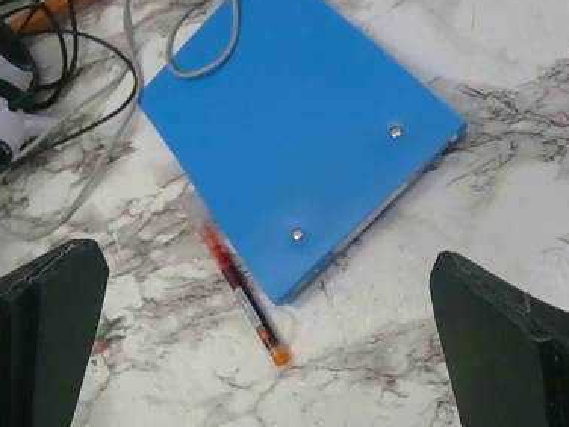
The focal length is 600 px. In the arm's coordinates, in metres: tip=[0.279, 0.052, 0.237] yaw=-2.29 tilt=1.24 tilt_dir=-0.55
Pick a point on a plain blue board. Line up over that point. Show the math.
Plain blue board: at (285, 143)
Going straight down, the gripper lands at: (453, 335)
Error right in the picture ≈ -0.094 m
Error up in the picture ≈ 0.130 m
Picture right, in the arm's axes = (cos(yaw), sin(yaw)) = (cos(-2.29), sin(-2.29)) = (-0.659, -0.752)
Picture up, in the arm's axes = (-sin(yaw), cos(yaw)) = (0.752, -0.659)
Move = error right * picture right + error up * picture up = -0.094 * (-0.659, -0.752) + 0.130 * (0.752, -0.659) = (0.160, -0.015) m
New position = tip + move = (0.279, 0.052) + (0.160, -0.015) = (0.439, 0.037) m
Distance to move = sqrt(0.160^2 + (-0.015)^2) = 0.161 m
Lined up to begin with (within 0.02 m)? 0.161 >= 0.02, so no
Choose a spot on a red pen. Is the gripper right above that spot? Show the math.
Red pen: at (279, 352)
Going straight down, the gripper lands at: (453, 335)
Error right in the picture ≈ -0.109 m
Error up in the picture ≈ -0.005 m
Picture right, in the arm's axes = (cos(yaw), sin(yaw)) = (cos(-2.29), sin(-2.29)) = (-0.659, -0.752)
Picture up, in the arm's axes = (-sin(yaw), cos(yaw)) = (0.752, -0.659)
Move = error right * picture right + error up * picture up = -0.109 * (-0.659, -0.752) + (-0.005) * (0.752, -0.659) = (0.068, 0.085) m
New position = tip + move = (0.279, 0.052) + (0.068, 0.085) = (0.347, 0.137) m
Distance to move = sqrt(0.068^2 + 0.085^2) = 0.109 m
Lined up (within 0.02 m)? 0.109 >= 0.02, so no
